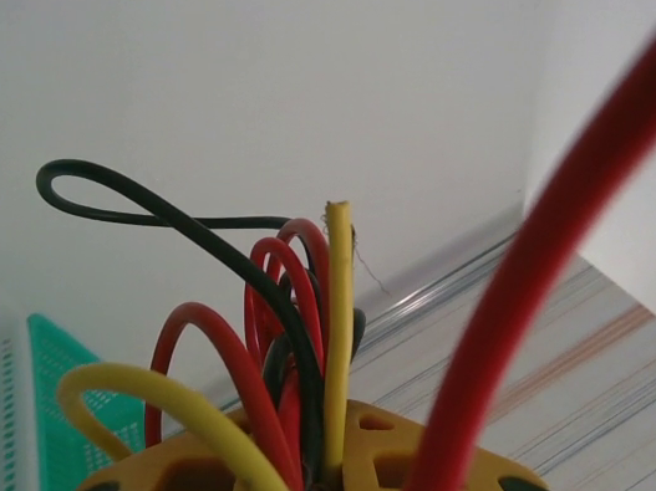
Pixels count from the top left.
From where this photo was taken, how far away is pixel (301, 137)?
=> That's 702 mm.
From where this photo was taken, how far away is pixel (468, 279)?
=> That's 1010 mm.
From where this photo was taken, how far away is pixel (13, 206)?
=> That's 567 mm.
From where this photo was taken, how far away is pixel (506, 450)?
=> That's 799 mm.
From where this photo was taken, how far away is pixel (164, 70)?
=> That's 556 mm.
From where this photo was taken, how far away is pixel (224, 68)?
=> That's 589 mm.
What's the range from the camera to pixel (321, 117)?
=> Looks like 698 mm.
